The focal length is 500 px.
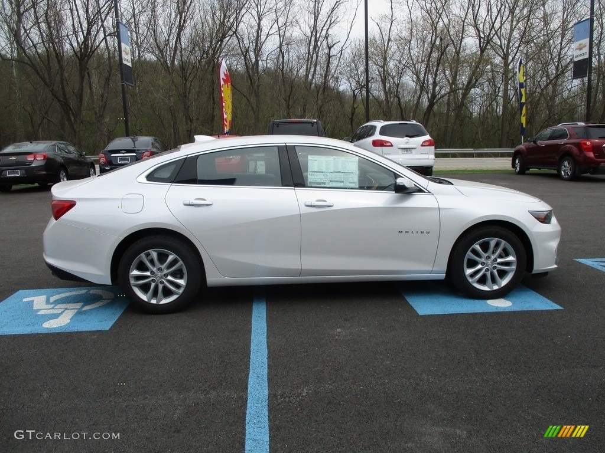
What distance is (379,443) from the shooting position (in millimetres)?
2520

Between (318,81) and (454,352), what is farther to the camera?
(318,81)

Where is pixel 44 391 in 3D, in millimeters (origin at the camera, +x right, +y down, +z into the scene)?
(-1591, 1018, 3061)

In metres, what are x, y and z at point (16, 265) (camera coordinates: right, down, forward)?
(-3.48, 0.48, 6.03)

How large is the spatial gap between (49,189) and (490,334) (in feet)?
48.0

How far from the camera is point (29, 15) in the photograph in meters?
25.9

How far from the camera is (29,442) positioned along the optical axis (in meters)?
2.56

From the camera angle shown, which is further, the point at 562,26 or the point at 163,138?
the point at 163,138

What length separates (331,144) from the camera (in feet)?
15.1

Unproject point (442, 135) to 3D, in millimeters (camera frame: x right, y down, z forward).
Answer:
(12680, -8249, 44844)

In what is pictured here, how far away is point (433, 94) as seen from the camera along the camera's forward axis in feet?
126

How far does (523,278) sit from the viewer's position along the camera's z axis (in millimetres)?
5340

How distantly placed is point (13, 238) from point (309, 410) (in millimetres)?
6751

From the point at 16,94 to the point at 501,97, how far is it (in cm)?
3923

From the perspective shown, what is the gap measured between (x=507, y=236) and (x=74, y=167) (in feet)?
46.0

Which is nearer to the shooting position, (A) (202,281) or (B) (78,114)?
(A) (202,281)

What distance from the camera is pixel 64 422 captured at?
8.95ft

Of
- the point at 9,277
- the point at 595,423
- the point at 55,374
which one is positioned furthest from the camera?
the point at 9,277

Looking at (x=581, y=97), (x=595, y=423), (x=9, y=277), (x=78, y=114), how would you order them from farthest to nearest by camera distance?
1. (x=581, y=97)
2. (x=78, y=114)
3. (x=9, y=277)
4. (x=595, y=423)

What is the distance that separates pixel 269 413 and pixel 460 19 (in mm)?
38186

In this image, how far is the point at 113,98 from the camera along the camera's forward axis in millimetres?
40062

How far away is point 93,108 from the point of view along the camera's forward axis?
3762 cm

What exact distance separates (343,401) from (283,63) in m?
39.2
